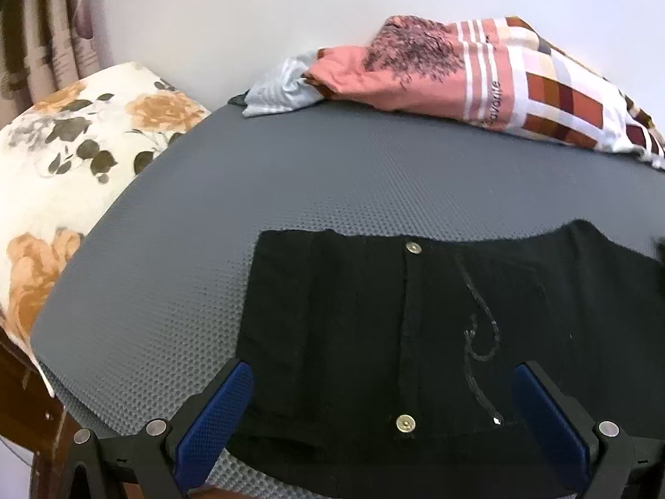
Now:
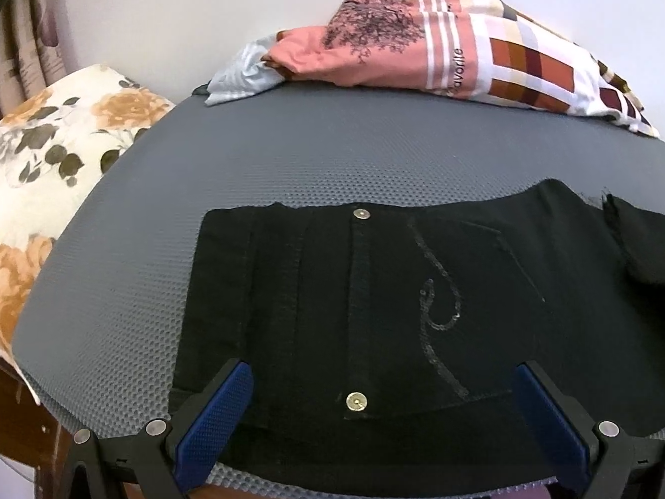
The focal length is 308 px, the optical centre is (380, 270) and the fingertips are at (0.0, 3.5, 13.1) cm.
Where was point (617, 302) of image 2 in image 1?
[636, 343]
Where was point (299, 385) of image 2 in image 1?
[353, 407]
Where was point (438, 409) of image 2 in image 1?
[476, 433]
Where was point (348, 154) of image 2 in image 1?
[389, 181]
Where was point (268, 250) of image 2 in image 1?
[324, 276]
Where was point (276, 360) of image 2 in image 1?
[331, 383]
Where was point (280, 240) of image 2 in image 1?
[336, 268]
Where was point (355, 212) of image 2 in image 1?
[407, 245]
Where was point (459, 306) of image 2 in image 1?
[497, 339]
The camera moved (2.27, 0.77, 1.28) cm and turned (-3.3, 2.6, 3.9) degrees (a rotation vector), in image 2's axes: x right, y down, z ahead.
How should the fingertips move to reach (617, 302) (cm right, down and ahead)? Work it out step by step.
Match in image 1: (636, 343)
Lens distortion: too large to triangulate
Depth by eye: about 18.7 cm
Right of the camera: about 18.4 cm
Down from the camera: about 2.5 cm
From the fingertips = (right, down, depth) - fingertips = (18.4, 2.5, 18.7) - (0.0, 3.5, 13.1) = (18.4, -1.0, 5.6) cm
If I closed now, would that point be between the fingertips? no
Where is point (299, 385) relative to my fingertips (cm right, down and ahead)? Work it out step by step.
Match in image 1: (353, 407)
Lens distortion: too large to triangulate
Depth by eye: about 14.0 cm
Right of the camera: about -4.0 cm
Down from the camera: about 5.7 cm
From the fingertips = (right, down, depth) - fingertips = (-4.0, 5.7, 14.0) - (0.0, 3.5, 13.1) = (-4.0, 2.2, 0.9) cm
If I closed now, would that point be between the fingertips? no
